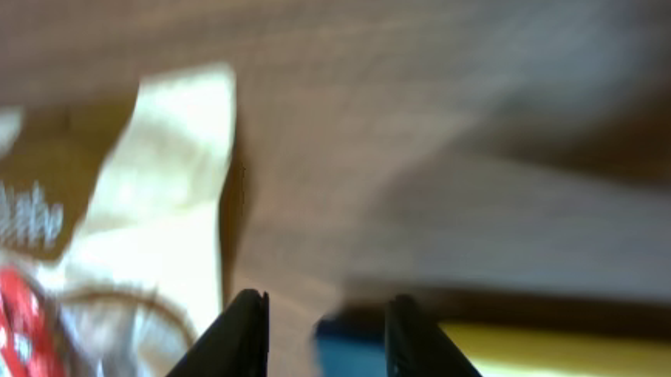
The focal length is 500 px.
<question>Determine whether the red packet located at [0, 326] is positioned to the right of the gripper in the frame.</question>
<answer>no</answer>
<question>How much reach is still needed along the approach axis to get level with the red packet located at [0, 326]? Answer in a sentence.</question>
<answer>For the fingertips to be even with the red packet located at [0, 326], the arm must advance 2.3 inches.</answer>
